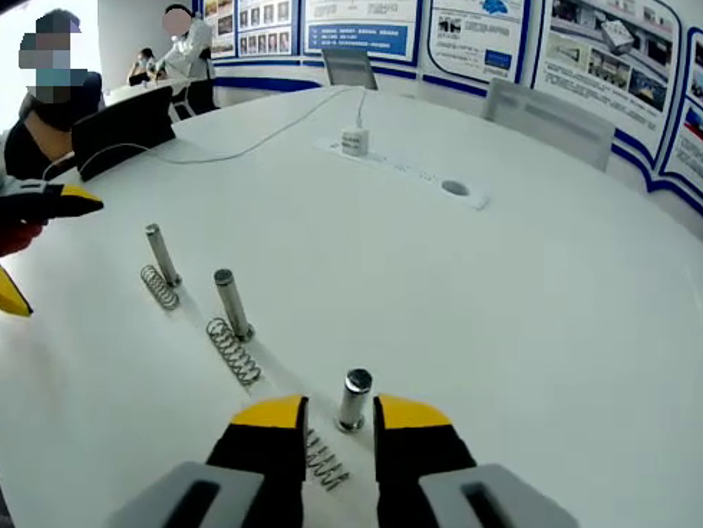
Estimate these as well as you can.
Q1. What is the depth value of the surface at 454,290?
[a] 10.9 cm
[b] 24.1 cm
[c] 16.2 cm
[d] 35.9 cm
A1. b

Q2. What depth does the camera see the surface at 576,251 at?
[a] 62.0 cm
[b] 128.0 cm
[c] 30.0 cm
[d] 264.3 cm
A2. c

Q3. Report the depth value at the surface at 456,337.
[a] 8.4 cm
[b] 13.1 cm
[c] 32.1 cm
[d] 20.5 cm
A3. d

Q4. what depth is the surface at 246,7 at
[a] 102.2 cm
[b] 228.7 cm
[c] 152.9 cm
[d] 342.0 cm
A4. b

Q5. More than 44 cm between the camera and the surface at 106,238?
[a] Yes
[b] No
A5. b

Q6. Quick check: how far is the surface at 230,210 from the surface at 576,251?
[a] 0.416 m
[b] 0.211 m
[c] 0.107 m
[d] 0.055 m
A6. a

